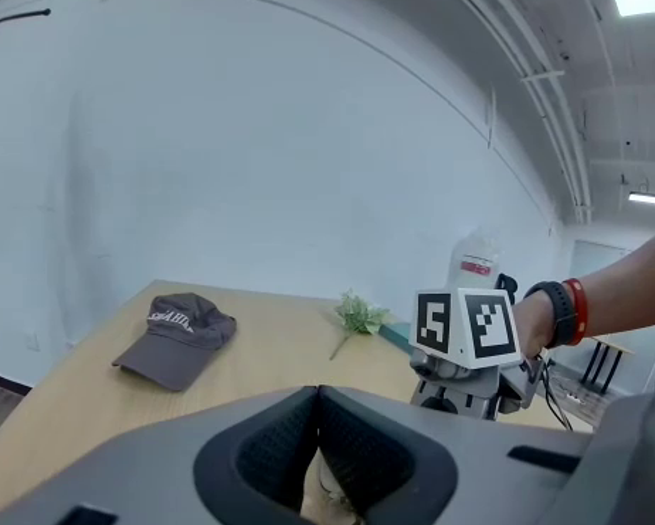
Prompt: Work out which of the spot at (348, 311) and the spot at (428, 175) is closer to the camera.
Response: the spot at (348, 311)

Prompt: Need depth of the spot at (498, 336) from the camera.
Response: 14.4 centimeters

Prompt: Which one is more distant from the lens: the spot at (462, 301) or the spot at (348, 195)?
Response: the spot at (348, 195)

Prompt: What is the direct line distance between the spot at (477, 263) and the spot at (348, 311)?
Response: 117.7 centimeters

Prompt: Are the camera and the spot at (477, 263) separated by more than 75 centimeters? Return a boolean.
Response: true

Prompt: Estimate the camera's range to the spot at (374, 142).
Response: 107.9 centimeters

